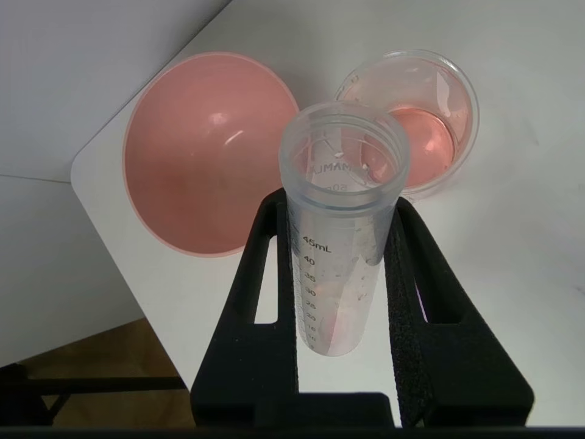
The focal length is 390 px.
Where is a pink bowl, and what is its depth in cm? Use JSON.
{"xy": [214, 113], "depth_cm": 33.8}
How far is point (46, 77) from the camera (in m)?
0.311
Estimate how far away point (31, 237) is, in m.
0.461
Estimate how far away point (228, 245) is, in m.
0.300
